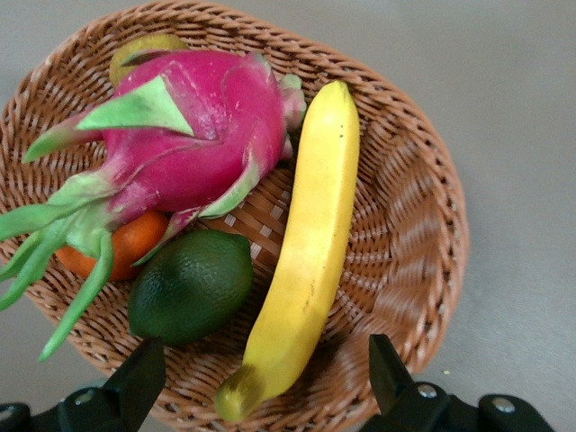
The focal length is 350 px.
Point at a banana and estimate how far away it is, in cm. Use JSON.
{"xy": [289, 326], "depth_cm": 18.9}
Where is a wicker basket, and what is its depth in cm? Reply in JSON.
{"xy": [400, 283], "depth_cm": 21.1}
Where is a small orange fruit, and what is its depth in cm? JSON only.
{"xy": [139, 236], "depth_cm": 21.5}
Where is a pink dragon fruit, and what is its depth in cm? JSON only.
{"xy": [194, 125], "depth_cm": 18.4}
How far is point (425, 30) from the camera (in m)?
0.288
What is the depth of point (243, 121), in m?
0.195
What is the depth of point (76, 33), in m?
0.266
